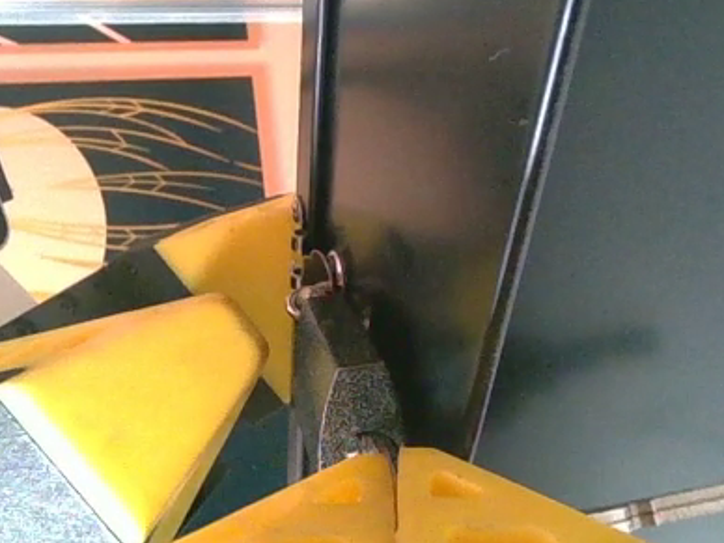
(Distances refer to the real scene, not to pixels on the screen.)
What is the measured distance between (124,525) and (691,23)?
108 mm

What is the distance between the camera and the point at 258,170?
783mm

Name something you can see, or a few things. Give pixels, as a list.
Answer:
- thin metal strip [695, 502]

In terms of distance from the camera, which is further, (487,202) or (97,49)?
(97,49)

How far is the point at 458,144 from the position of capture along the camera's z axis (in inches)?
3.28

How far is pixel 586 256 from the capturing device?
0.08 m

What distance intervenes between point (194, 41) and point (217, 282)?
66.8 cm

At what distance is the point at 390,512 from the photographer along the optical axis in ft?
0.25

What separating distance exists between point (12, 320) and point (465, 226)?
160mm

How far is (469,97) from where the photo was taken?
0.08m

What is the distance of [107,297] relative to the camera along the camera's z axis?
20.8 cm

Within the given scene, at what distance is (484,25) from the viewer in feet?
0.24

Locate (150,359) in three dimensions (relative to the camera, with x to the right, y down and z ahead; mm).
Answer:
(-35, 14, 124)

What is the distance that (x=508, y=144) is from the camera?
7.3 centimetres

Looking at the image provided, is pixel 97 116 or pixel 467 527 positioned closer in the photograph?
pixel 467 527

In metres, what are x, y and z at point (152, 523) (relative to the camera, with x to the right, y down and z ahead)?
(-0.034, 0.040, 0.121)

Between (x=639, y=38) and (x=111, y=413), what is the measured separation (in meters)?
0.10

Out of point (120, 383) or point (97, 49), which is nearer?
point (120, 383)
